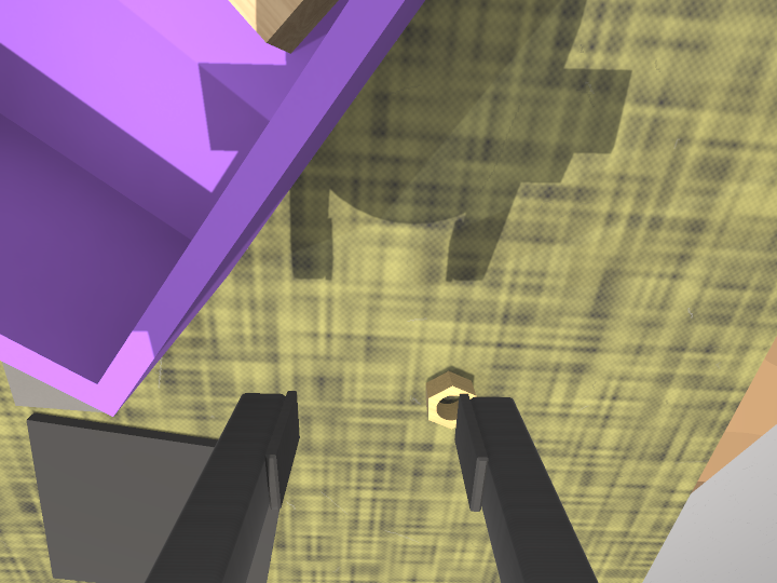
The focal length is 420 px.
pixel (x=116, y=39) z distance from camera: 12.0 centimeters
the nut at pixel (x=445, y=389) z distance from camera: 16.8 centimeters
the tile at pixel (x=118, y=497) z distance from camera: 19.7 centimeters
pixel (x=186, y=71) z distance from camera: 12.4 centimeters
